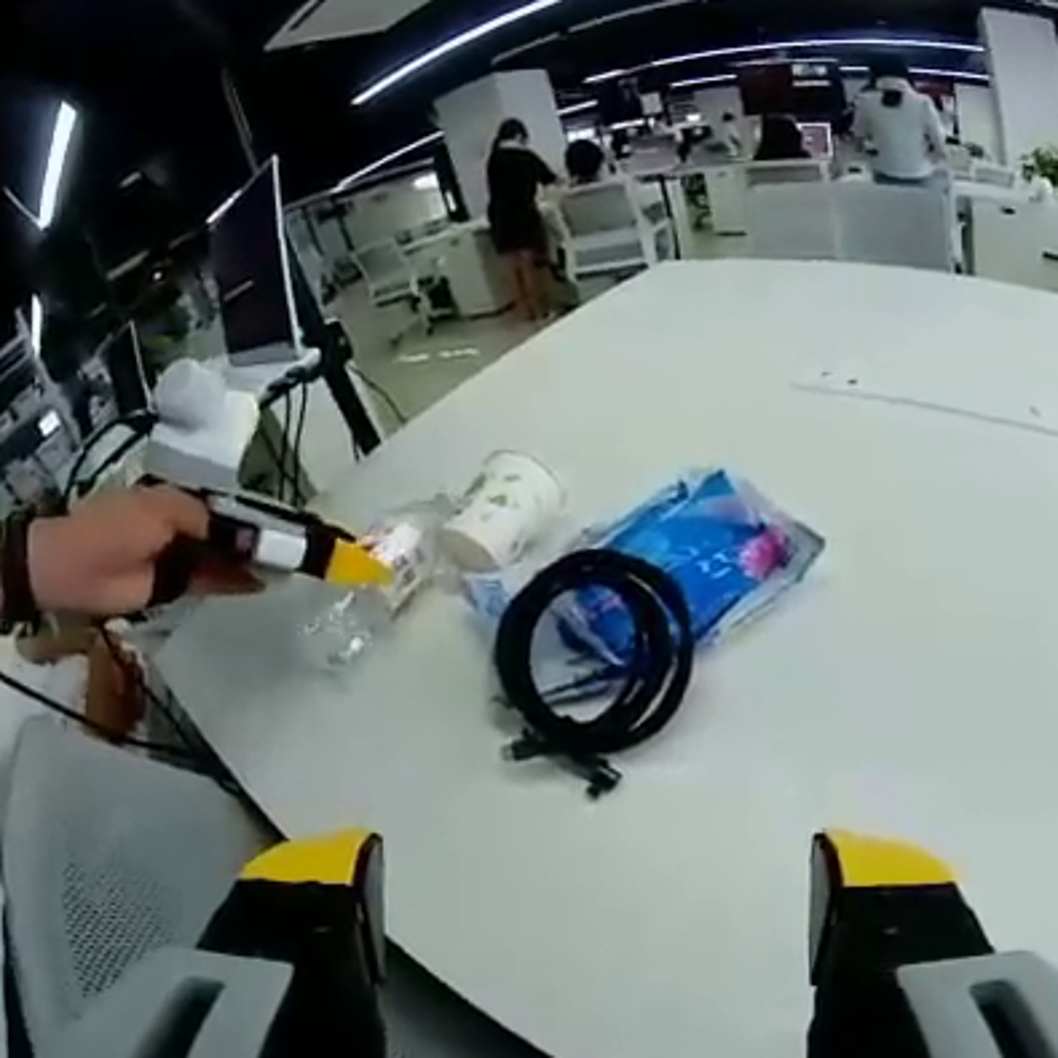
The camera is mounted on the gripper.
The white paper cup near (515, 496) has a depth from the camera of 39.1 cm.
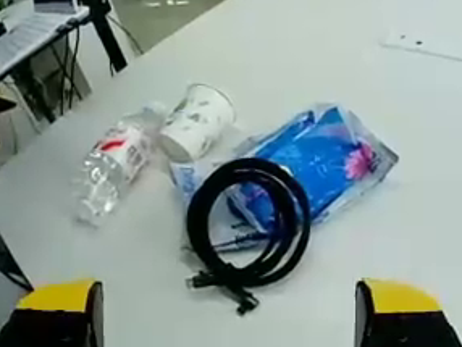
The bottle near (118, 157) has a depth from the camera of 37.2 cm.
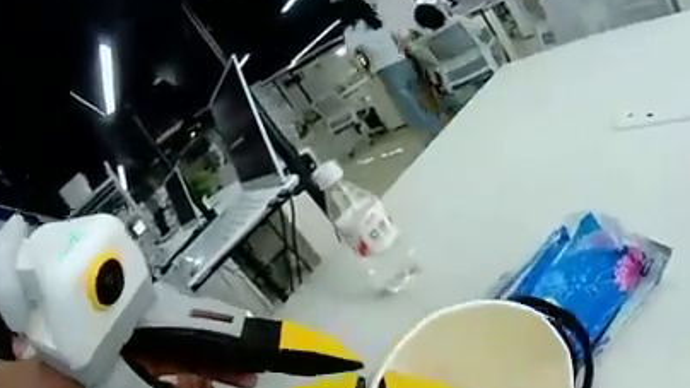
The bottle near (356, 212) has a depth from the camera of 39.7 cm.
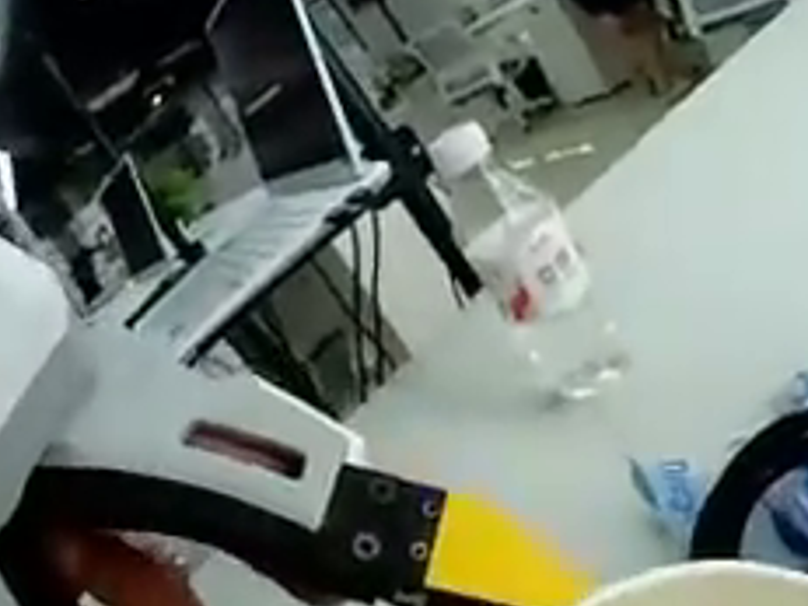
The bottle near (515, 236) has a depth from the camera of 39.8 cm.
